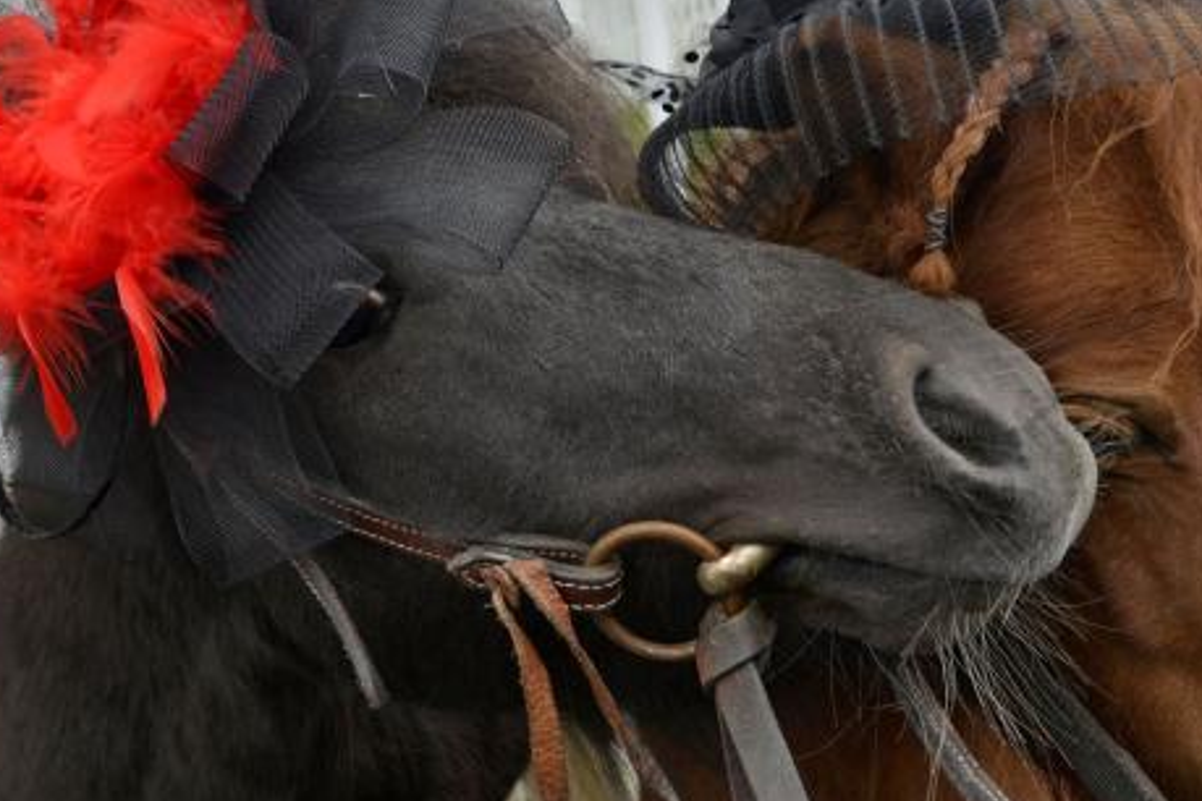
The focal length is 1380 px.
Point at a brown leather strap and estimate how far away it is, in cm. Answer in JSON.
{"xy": [546, 760], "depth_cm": 57.2}
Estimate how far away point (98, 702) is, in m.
0.74
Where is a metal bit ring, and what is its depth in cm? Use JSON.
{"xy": [710, 579], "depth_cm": 53.5}
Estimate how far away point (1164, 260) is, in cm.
59.5
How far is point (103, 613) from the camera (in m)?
0.72
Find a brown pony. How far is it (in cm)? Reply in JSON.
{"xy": [1158, 595], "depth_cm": 60.3}
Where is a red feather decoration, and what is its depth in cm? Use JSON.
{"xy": [35, 158], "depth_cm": 53.9}
